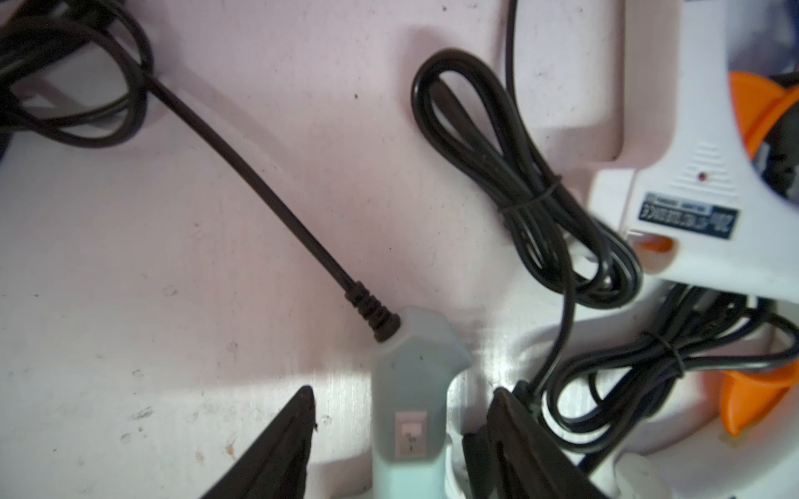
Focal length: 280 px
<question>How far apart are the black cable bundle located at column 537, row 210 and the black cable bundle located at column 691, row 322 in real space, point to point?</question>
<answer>8.1 cm</answer>
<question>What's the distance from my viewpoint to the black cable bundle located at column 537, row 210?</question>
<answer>9.1 cm</answer>
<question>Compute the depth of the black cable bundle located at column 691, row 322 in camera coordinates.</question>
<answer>10.9 cm</answer>
